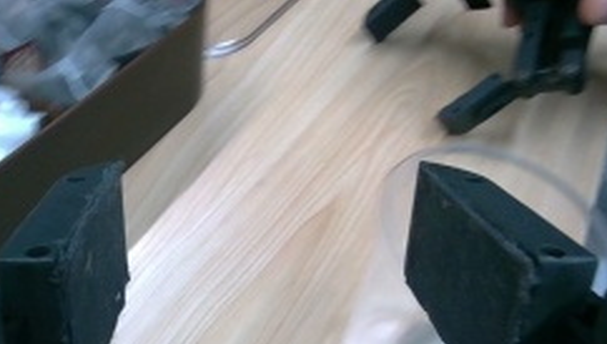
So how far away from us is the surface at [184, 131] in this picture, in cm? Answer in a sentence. The surface at [184, 131] is at a depth of 30.7 centimeters.
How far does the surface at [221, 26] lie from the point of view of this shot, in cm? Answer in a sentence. The surface at [221, 26] lies at roughly 38.1 centimeters from the camera.
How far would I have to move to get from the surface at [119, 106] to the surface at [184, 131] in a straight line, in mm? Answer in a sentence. The vector from the surface at [119, 106] to the surface at [184, 131] has a length of 64 millimeters.
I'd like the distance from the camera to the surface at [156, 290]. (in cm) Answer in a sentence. Looking through the camera, the surface at [156, 290] is about 23.6 centimeters away.
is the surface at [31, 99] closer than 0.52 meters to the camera yes
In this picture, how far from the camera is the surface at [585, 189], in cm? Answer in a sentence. Relative to the camera, the surface at [585, 189] sits at a depth of 33.4 centimeters.
